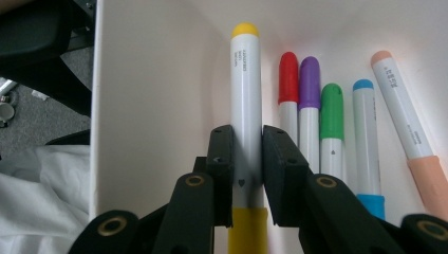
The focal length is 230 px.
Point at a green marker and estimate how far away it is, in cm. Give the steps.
Location: (332, 111)
Opposite edges: (320, 132), (343, 132)
Span in the image = 343 - 320 = 23 px
Physical span ≈ 1.6 cm
Depth = focal length * physical span / span in the image = 230 * 1.6 / 23 = 16.0 cm
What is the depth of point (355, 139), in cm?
17.1
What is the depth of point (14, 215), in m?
0.263
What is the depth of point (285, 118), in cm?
18.2
